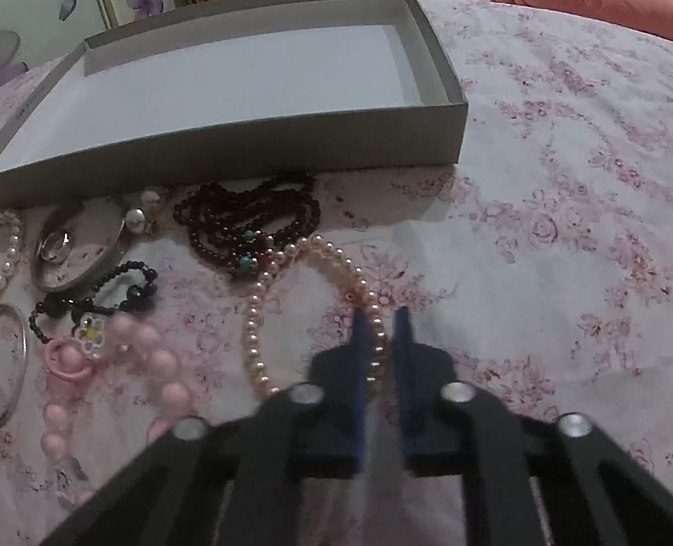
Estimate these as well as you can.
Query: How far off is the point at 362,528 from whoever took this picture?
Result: It's 4 in away.
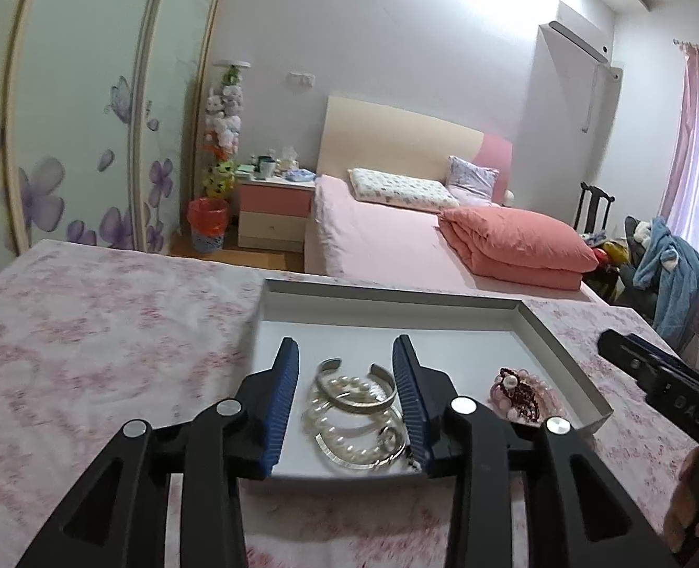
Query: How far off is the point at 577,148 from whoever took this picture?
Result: It's 90 in away.
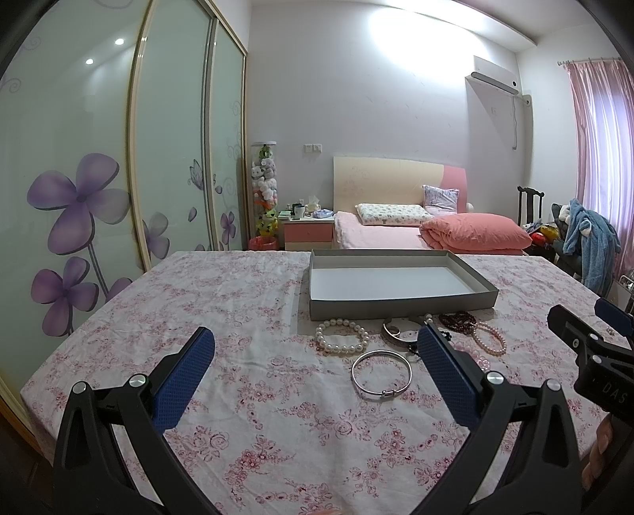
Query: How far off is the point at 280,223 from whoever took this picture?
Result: It's 90 in away.
